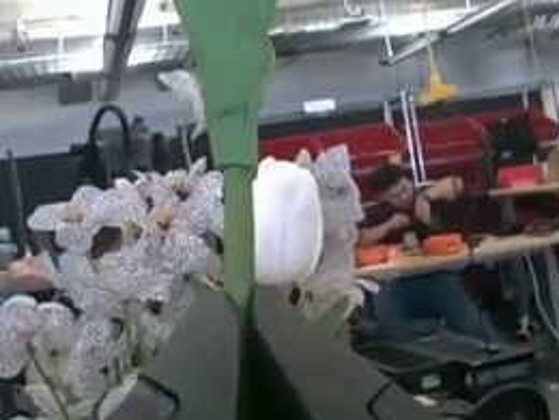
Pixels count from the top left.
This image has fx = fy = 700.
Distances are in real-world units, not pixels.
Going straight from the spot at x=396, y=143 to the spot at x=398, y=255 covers 1.50 meters.
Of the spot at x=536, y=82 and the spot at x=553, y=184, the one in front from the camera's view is the spot at x=553, y=184.
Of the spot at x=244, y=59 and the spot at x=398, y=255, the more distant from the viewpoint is the spot at x=398, y=255.
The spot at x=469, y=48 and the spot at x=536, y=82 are 0.53 meters apart.
